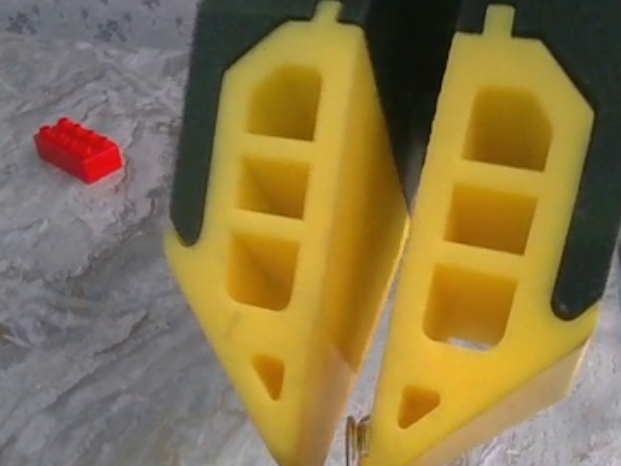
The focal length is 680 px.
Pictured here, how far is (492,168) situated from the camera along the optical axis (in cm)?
8.7

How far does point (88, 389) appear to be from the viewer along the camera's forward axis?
350mm

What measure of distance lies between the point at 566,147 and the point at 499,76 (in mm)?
13

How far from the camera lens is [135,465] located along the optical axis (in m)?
0.313

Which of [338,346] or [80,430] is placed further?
[80,430]

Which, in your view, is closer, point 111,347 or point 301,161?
point 301,161

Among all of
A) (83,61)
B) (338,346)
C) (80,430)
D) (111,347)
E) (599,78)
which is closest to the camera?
(599,78)

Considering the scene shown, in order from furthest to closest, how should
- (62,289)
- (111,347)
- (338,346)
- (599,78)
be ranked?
(62,289)
(111,347)
(338,346)
(599,78)

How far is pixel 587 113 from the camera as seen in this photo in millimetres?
84

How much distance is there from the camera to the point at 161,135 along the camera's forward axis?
0.559 meters

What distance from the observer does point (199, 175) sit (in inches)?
3.97

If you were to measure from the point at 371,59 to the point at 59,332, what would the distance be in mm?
330

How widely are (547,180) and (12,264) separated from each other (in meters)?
0.411

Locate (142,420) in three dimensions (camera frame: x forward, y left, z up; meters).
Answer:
(0.333, 0.083, -0.093)

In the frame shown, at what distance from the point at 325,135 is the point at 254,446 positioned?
25.3cm

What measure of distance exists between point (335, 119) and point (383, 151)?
0.022 metres

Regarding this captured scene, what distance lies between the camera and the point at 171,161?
1.728ft

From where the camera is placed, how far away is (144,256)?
0.436m

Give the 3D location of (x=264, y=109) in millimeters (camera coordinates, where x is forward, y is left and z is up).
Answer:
(102, 7, 18)

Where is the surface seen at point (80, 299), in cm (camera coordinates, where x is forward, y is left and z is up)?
(40.6, 13.6, -4.0)

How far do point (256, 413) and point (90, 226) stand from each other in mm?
395

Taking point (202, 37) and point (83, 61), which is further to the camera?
point (83, 61)

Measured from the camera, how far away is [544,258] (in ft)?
0.274
